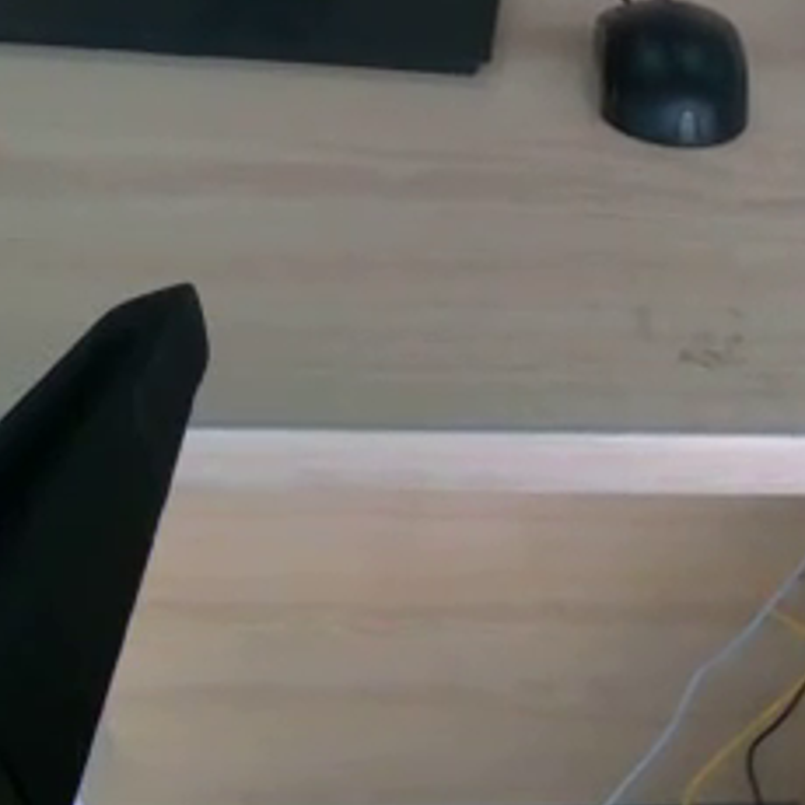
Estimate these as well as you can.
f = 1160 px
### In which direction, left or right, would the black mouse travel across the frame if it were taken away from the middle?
Right.

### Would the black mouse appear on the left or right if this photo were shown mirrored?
Left.

